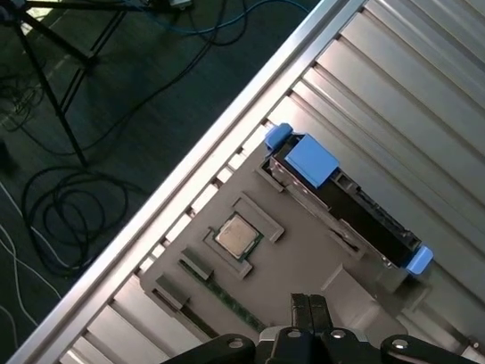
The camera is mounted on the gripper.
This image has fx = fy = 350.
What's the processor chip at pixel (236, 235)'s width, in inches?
1.4 inches

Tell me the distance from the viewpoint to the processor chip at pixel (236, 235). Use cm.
34.2 centimetres

